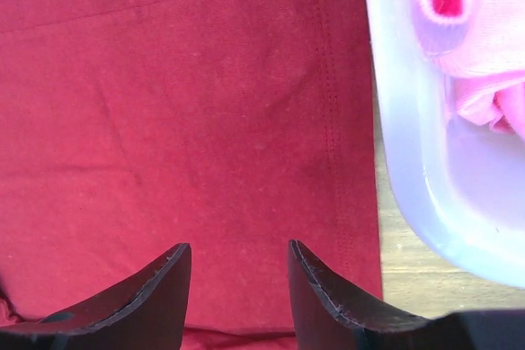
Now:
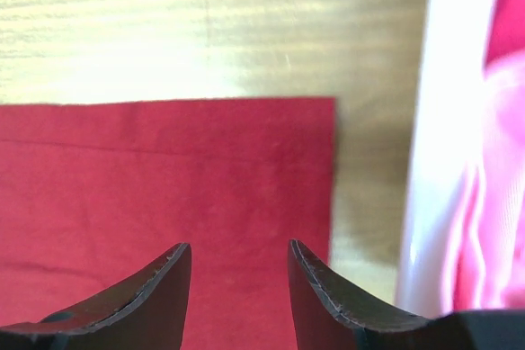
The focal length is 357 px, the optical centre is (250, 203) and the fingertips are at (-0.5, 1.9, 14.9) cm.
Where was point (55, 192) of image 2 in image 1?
[70, 80]
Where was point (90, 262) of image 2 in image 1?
[118, 153]
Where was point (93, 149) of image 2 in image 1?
[92, 17]
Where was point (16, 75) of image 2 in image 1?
out of view
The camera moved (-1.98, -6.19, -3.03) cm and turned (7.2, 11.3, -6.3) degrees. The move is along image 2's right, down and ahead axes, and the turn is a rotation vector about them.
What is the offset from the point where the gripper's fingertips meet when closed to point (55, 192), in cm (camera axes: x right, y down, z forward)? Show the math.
In image 1: (70, 80)
Lens distortion: small
Corrected for the turn = (70, 80) rotated by (-7.2, -11.3, 6.3) degrees = (-5, 92)
Shift in y = 92 − 192 = -100 px
Pixels from centre = 92 − 203 = -111 px
Depth = (focal length × move down − pixels from centre × move ahead) / shift = (357 × (-6.19) − (-111) × (-3.03)) / (-100) = (-2209.83 − 336.33) / (-100) = -2546.16 / (-100) = 25.5 cm
Right of the camera ≈ -14.1 cm
Down from the camera ≈ -0.7 cm
Offset = (right, down, depth) − fingertips = (-14.1, -0.7, 25.5) − (-0.5, 1.9, 14.9) = (-13.6, -2.6, 10.6) cm
Between the fingers? no
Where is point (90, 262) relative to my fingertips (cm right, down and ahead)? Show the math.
In image 1: (118, 153)
Lens distortion: small
Corrected for the turn = (118, 153) rotated by (-7.2, -11.3, 6.3) degrees = (38, 176)
Shift in y = 176 − 262 = -86 px
Pixels from centre = 176 − 203 = -27 px
Depth = (focal length × move down − pixels from centre × move ahead) / shift = (357 × (-6.19) − (-27) × (-3.03)) / (-86) = (-2209.83 − 81.81) / (-86) = -2291.64 / (-86) = 26.6 cm
Right of the camera ≈ -12.1 cm
Down from the camera ≈ 4.4 cm
Offset = (right, down, depth) − fingertips = (-12.1, 4.4, 26.6) − (-0.5, 1.9, 14.9) = (-11.6, 2.5, 11.7) cm
Between the fingers? no
